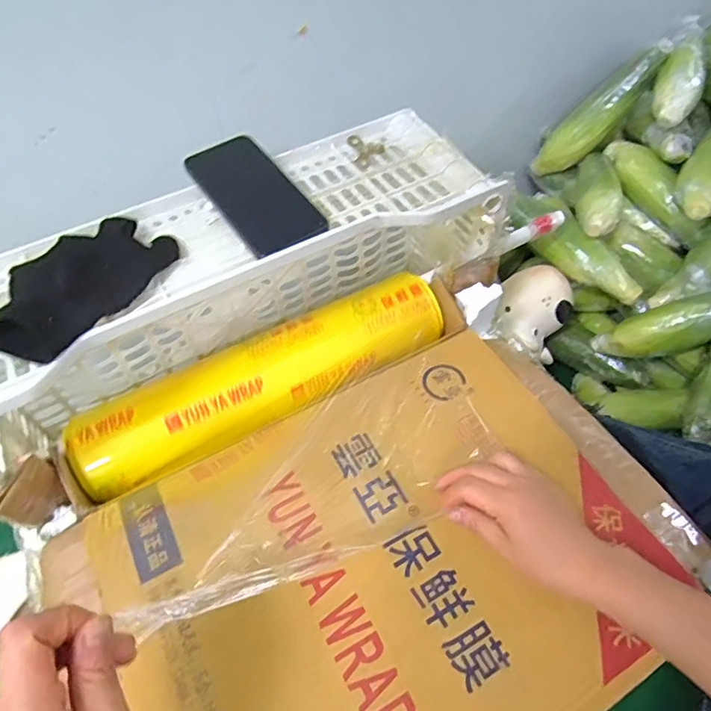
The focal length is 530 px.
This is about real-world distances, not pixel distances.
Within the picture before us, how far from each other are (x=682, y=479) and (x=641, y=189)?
1.619ft

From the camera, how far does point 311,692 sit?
390mm

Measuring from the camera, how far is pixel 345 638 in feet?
1.345

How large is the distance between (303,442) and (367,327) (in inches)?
6.25

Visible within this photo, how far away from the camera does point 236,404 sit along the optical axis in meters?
0.551

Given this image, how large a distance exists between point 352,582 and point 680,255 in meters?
0.708

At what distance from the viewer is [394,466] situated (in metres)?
0.489

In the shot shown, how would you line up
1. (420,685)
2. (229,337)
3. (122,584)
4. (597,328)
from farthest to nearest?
(597,328) → (229,337) → (122,584) → (420,685)

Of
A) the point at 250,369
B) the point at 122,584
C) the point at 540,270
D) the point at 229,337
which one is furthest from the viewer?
the point at 540,270

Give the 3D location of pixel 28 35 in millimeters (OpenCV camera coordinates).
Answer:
(-682, -668, 1108)

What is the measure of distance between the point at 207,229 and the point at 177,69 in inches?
34.90

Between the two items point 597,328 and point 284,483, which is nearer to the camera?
point 284,483

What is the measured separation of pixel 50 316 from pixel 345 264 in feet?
1.130

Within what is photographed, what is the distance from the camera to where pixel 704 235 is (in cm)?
76.4

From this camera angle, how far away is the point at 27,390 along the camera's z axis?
38.3 cm

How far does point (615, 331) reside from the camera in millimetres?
762

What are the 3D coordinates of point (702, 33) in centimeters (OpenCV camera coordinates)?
(55.4, -51.4, 84.7)

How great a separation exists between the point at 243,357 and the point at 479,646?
0.346 m

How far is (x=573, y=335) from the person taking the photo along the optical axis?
2.677 ft

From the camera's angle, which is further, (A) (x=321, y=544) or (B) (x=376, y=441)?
(B) (x=376, y=441)

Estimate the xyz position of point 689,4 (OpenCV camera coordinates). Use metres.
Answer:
(0.574, -0.604, 0.911)

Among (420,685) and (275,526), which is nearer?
(420,685)

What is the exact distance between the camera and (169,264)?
45.9 cm
